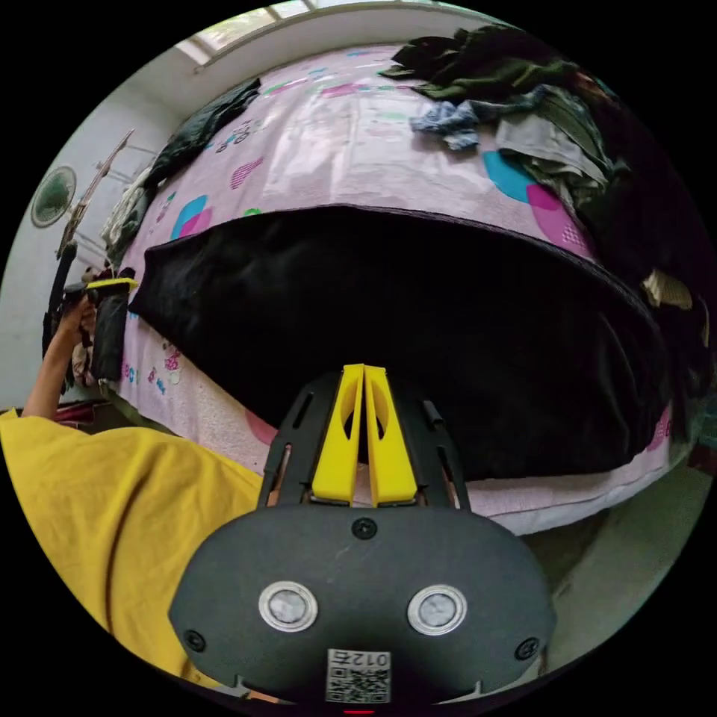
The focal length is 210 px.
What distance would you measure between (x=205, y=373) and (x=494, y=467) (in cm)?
43.4

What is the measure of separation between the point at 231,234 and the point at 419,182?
320 mm

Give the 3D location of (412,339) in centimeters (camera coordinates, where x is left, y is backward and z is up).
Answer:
(-5.9, -23.5, 2.9)

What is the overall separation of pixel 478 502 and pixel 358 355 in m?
0.253

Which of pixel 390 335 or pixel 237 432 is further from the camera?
pixel 237 432

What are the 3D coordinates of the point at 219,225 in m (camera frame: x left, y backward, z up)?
(0.260, -0.282, 0.255)

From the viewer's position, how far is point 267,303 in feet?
0.862

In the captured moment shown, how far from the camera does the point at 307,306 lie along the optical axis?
0.253 m

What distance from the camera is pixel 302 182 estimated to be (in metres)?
0.286

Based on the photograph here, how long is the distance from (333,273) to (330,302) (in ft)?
0.127

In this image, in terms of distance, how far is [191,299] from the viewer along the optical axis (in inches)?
12.02

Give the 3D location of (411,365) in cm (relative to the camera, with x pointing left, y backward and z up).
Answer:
(-5.8, -23.4, 0.0)

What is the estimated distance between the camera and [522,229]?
0.720 feet

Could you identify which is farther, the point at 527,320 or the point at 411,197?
the point at 411,197

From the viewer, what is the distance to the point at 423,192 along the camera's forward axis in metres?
0.248

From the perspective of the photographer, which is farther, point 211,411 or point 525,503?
point 211,411

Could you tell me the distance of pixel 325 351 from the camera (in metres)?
0.249

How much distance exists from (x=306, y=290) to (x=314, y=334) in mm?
60

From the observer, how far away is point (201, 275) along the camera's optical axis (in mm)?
301

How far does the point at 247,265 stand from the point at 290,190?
0.171 m

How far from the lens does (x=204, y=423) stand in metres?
0.304
